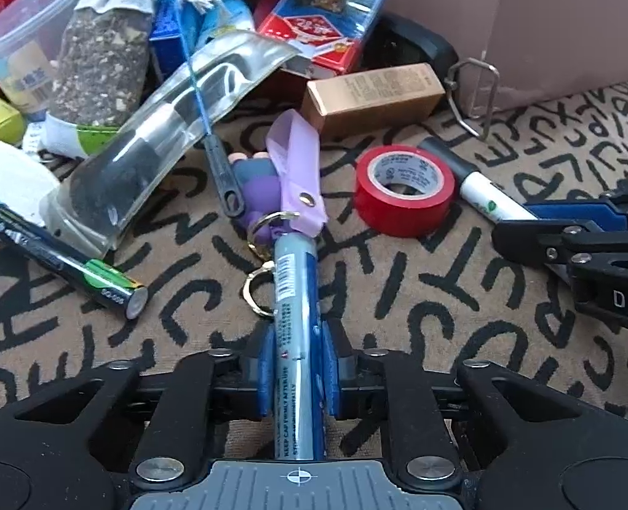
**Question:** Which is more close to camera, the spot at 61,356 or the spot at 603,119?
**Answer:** The spot at 61,356.

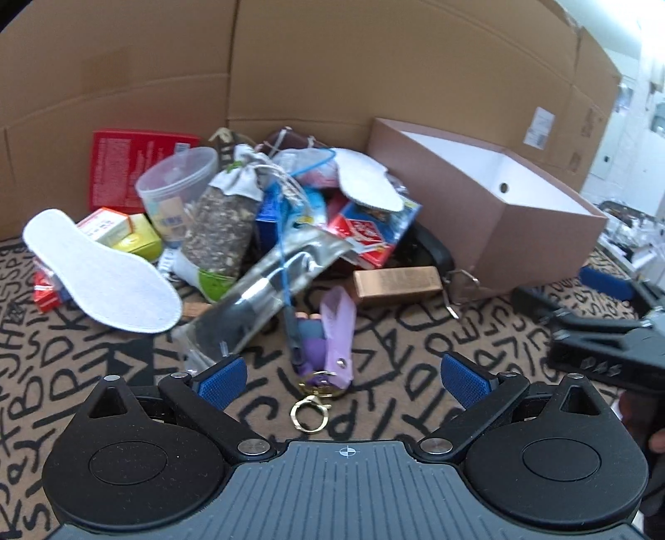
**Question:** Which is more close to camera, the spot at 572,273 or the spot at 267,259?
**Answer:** The spot at 267,259.

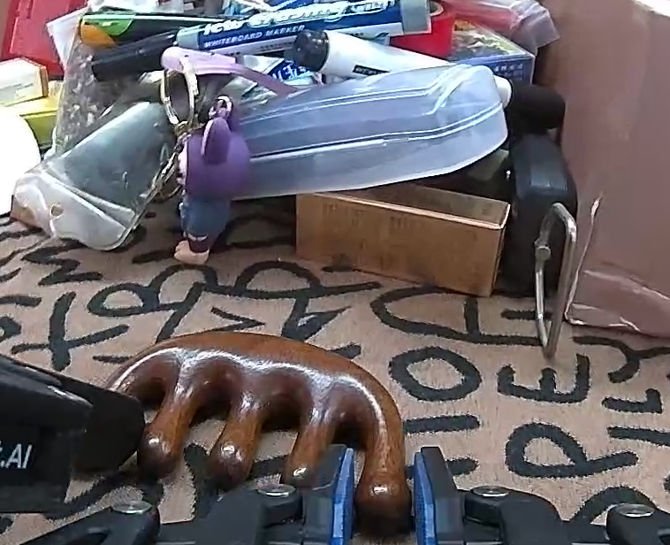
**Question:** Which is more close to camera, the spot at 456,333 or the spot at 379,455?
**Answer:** The spot at 379,455.

